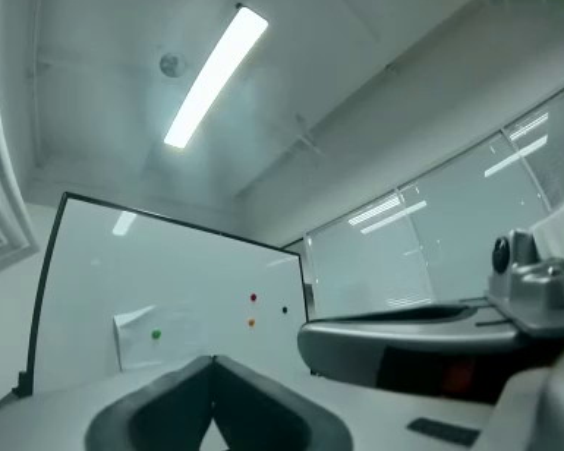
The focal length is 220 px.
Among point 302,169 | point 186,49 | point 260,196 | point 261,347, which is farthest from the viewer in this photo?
point 260,196

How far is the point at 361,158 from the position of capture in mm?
2331

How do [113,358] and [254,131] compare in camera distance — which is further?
[254,131]

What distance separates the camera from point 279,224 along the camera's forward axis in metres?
2.933

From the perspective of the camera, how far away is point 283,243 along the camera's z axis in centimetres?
282.3

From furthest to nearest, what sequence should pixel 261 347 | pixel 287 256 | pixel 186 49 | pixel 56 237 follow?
1. pixel 186 49
2. pixel 287 256
3. pixel 261 347
4. pixel 56 237

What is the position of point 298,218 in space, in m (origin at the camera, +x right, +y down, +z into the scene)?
(0.195, -0.080, 2.748)

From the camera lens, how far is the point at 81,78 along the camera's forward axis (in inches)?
47.20

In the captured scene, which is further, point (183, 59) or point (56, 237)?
point (183, 59)

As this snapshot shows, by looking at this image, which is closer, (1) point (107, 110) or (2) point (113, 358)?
(2) point (113, 358)

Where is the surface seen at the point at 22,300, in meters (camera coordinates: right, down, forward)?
(-2.186, 0.625, 0.977)

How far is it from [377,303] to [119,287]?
6.778 ft

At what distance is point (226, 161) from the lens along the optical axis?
2654 millimetres

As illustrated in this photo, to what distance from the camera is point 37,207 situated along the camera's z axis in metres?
1.332

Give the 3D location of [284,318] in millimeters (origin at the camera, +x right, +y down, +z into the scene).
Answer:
(29, 441, 1022)

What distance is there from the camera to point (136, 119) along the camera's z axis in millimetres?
1762

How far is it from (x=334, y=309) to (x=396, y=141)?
172.7 centimetres

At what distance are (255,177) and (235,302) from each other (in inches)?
94.97

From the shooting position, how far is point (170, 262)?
0.693 m

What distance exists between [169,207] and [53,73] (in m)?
1.915

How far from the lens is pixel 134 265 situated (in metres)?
0.587

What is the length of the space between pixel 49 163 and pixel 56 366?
8.511 feet

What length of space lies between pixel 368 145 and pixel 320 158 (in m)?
0.574
